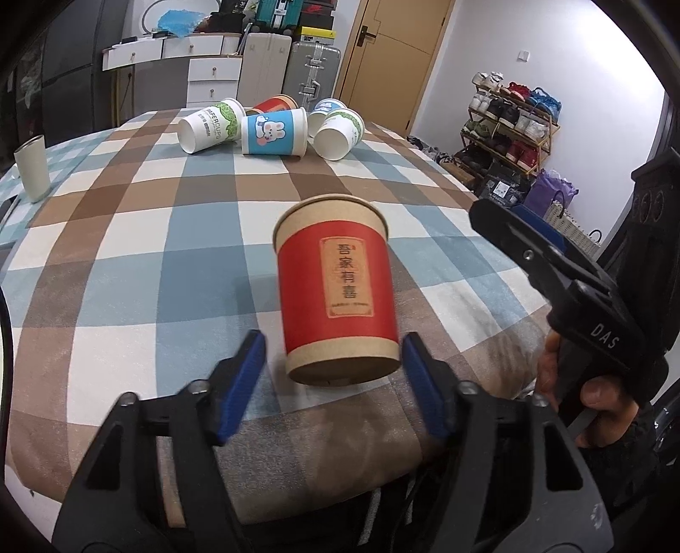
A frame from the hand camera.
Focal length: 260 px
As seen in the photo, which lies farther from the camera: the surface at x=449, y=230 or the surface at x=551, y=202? the surface at x=551, y=202
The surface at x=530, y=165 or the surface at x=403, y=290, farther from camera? the surface at x=530, y=165
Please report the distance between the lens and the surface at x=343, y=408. 128 millimeters
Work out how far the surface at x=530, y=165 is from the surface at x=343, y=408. 1847 millimeters
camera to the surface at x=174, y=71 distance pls 1265 millimeters
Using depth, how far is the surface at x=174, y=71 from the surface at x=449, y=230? 2180 millimeters
